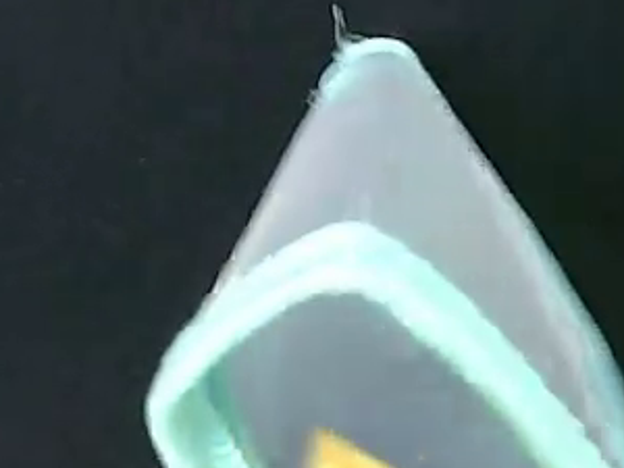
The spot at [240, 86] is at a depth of 11.3 in.
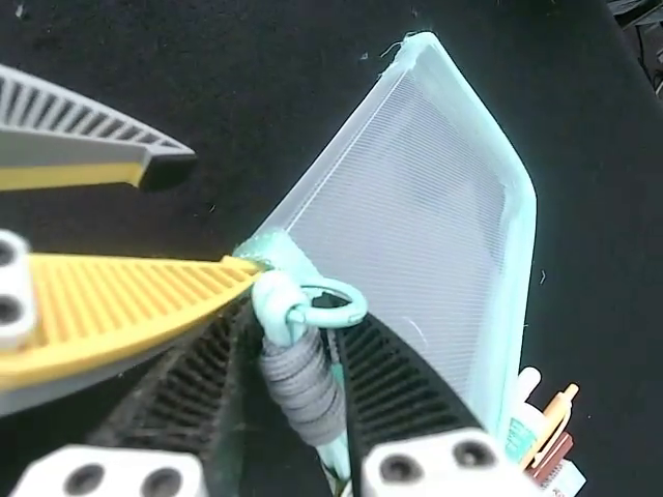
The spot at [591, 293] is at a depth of 12.4 in.
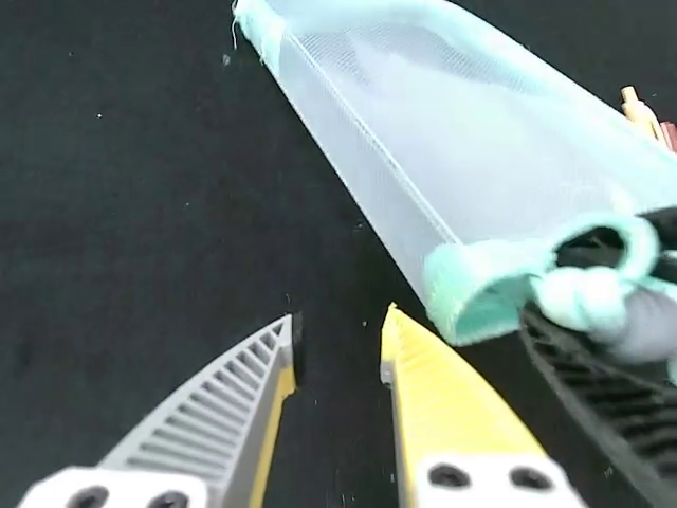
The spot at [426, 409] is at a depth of 3.7 in.
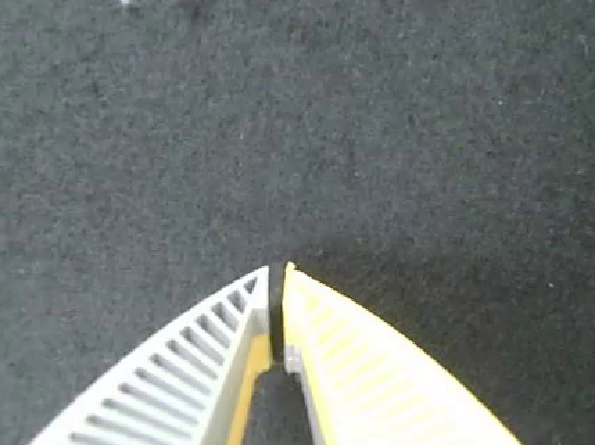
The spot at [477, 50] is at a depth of 5.1 in.
